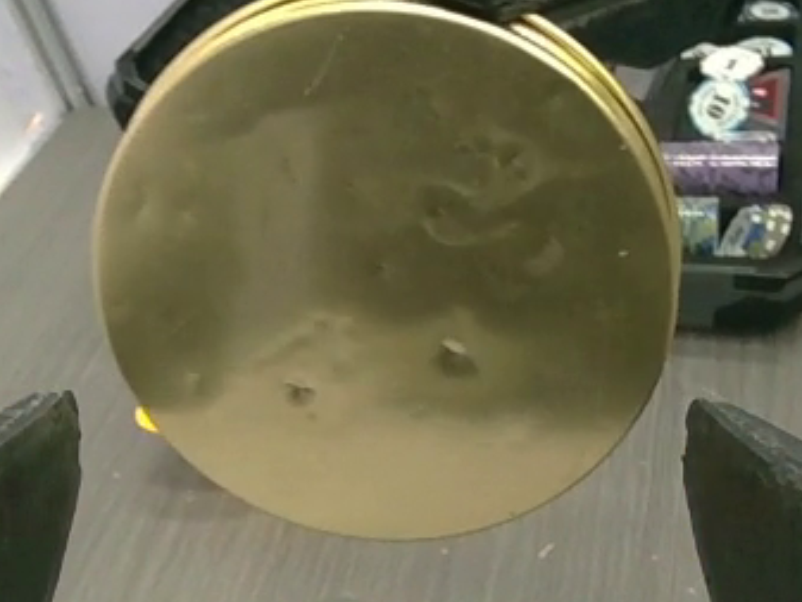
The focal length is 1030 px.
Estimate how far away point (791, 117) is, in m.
0.633
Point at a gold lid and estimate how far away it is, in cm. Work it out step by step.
Pixel: (386, 212)
Edges: (105, 180), (666, 345)
Span in the image = √((666 − 105)² + (345 − 180)²) = 585 px
Actual span ≈ 7.9 cm
Distance from the camera = focal length × actual span ÷ span in the image = 1030 × 7.9 ÷ 585 = 13.9 cm
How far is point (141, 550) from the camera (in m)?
0.558
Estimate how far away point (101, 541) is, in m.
0.569
